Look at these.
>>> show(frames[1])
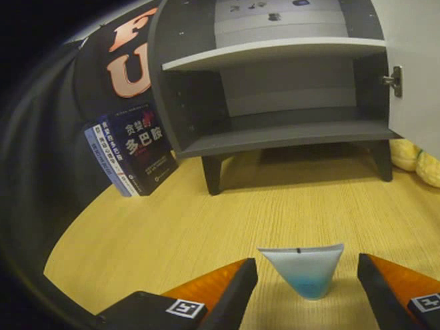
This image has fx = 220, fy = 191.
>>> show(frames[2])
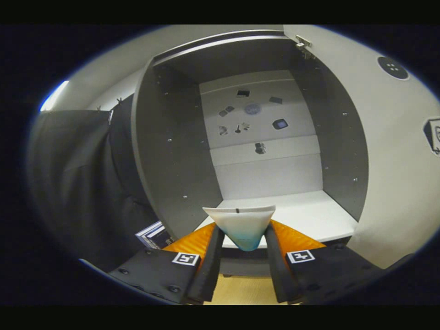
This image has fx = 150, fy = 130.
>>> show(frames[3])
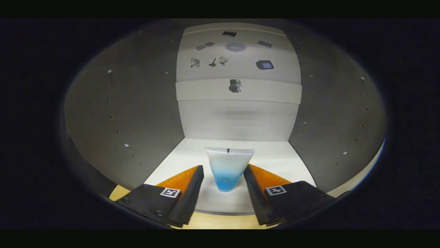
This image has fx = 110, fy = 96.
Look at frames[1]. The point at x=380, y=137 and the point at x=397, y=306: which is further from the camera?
point at x=380, y=137
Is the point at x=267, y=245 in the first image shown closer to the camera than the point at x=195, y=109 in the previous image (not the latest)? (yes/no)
Yes.
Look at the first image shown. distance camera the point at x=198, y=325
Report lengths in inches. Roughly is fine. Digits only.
3
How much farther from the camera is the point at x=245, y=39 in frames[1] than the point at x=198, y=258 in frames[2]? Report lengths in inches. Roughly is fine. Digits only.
19
